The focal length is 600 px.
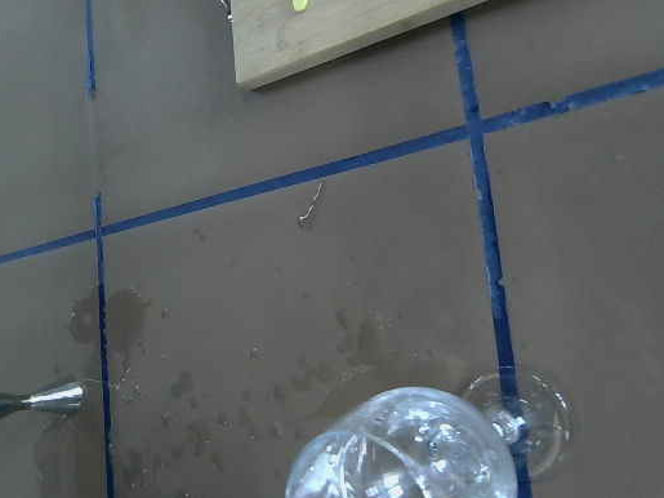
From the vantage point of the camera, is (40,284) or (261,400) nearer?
(261,400)

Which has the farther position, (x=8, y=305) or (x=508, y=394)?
(x=8, y=305)

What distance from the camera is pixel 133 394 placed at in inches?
22.26

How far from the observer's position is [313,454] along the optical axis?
0.720ft

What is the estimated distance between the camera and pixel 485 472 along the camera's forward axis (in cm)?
23.9

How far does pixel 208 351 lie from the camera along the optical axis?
0.517 meters

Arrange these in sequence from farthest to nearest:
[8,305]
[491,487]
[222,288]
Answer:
[8,305]
[222,288]
[491,487]

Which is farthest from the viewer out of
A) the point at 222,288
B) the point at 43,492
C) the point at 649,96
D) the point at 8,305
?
the point at 8,305

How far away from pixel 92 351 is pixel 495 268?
1.384 feet

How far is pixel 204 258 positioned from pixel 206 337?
7.0cm

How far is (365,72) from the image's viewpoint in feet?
1.482

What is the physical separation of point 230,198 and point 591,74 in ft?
0.960

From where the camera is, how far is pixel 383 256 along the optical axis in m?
0.433

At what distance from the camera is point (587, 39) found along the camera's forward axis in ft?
1.212

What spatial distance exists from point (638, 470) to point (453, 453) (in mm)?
169

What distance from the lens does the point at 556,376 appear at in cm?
36.5

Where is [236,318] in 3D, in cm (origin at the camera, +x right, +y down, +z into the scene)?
(-8.1, 5.9, 50.2)

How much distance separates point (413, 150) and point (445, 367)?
0.152 m

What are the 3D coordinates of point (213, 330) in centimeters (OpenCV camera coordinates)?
(-10.4, 7.2, 51.6)

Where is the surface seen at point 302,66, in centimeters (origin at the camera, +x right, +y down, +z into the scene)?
(-2.4, -14.4, 47.1)

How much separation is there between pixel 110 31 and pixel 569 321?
20.91 inches

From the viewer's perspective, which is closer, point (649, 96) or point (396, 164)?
point (649, 96)

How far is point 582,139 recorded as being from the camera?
36.7cm
